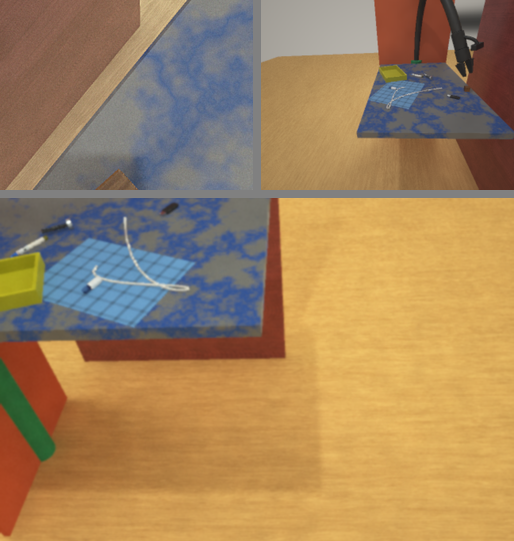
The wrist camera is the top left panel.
* **range the surface at 68,124 to the surface at 153,36:** 28 centimeters.
* **the surface at 195,144 depth:** 20 centimeters.
* **the surface at 85,140 ↔ the surface at 195,144 distance:** 5 centimeters.
* **measured depth of the surface at 223,28:** 21 centimeters.
* **the surface at 50,140 rearward offset from the surface at 85,140:** 79 centimeters.
